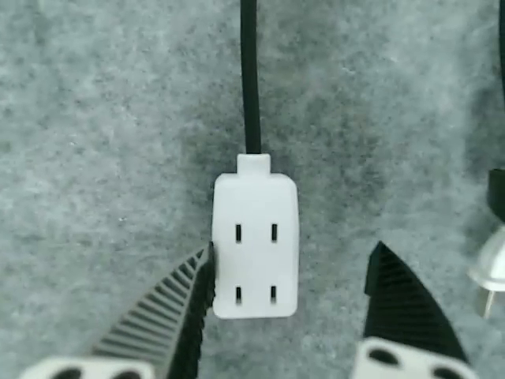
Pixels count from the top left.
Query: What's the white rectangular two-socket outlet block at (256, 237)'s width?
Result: ~3.0 centimetres
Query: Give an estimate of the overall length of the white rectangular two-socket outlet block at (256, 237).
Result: ~5.6 centimetres
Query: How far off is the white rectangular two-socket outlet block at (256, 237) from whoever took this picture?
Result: ~12.0 centimetres
